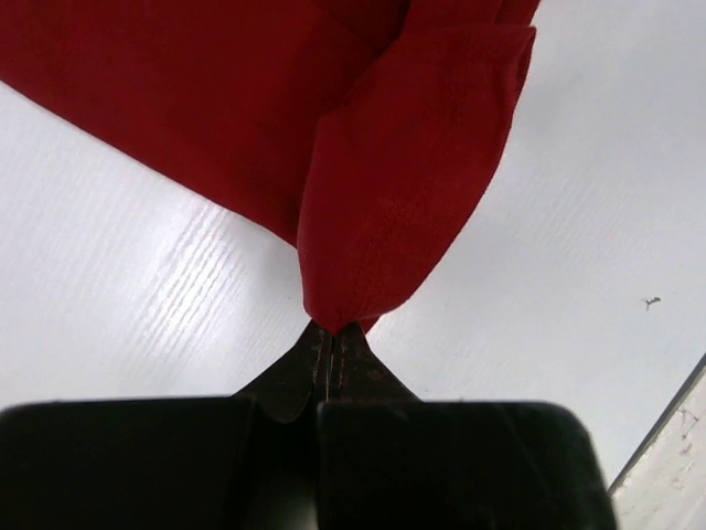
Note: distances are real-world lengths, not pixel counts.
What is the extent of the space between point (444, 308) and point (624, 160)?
0.523ft

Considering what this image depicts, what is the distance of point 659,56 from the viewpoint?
0.280 metres

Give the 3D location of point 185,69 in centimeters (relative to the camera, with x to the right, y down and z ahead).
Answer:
(-8.9, -10.6, 22.5)

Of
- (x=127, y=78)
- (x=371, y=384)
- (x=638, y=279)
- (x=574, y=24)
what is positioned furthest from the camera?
(x=638, y=279)

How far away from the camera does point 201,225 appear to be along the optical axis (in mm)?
251

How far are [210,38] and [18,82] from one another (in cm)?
9.7

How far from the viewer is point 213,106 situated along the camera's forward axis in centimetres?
23.2

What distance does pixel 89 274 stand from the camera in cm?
24.5

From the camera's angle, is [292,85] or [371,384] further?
[292,85]

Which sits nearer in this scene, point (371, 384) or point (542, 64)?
point (371, 384)

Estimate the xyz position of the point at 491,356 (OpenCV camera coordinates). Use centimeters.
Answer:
(9.5, 6.0, 30.3)

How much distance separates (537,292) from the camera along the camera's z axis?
29.9 centimetres

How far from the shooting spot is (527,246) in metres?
0.291

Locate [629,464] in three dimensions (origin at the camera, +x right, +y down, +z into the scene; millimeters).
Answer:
(223, 157, 349)

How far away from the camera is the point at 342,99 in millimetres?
236

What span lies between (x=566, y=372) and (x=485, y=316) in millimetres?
83

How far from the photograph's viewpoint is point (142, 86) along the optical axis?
8.82 inches

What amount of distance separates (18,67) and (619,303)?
1.293 ft

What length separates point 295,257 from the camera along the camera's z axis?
264 millimetres

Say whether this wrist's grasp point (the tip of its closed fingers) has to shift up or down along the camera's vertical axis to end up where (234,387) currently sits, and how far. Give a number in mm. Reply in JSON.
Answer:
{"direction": "down", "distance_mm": 57}

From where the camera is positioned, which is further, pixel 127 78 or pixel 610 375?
pixel 610 375

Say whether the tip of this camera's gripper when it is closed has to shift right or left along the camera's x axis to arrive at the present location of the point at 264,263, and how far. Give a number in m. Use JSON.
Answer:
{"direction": "left", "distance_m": 0.050}

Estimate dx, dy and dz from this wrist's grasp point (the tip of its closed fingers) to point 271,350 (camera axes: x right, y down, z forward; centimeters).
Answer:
(-4.8, 3.4, 12.4)

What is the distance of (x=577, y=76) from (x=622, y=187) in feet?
0.267

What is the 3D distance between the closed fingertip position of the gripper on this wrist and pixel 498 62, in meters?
0.125

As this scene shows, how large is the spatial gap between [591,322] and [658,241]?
0.075m

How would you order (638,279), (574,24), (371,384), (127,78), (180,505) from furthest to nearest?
(638,279) → (574,24) → (127,78) → (371,384) → (180,505)
